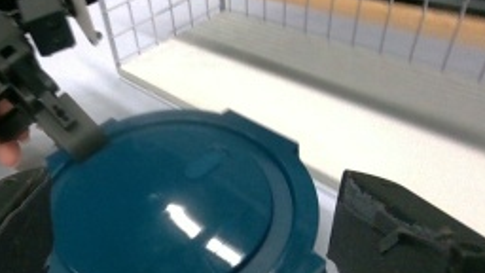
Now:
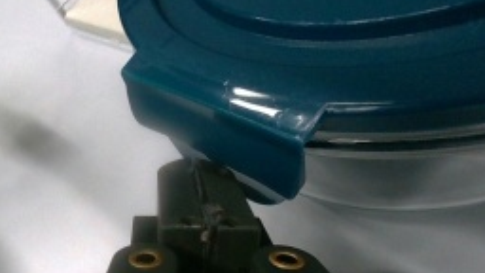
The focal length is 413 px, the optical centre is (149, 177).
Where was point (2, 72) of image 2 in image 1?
[63, 90]
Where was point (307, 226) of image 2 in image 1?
hidden
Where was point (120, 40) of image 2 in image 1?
[155, 92]
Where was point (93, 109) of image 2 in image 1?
hidden
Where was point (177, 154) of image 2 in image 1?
hidden
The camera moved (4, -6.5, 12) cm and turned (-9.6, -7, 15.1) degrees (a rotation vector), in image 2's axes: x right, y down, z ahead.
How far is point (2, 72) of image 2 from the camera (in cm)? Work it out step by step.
In image 1: (63, 90)
Lens distortion: small
Corrected for the turn = (63, 90) rotated by (9.6, 7, -15.1) degrees = (82, 38)
Shift in x = 82 - 2 = 80 px
Pixels from centre = 82 - 149 = -67 px
Depth = (focal length * move right - pixels from centre * move ahead) / shift = (413 * 4 - (-67) * 12) / 80 = (1652 - (-804)) / 80 = 2456 / 80 = 30.7 cm
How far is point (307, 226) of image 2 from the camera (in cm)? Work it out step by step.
In image 1: hidden, so can't triangulate
Depth by eye: about 14.6 cm
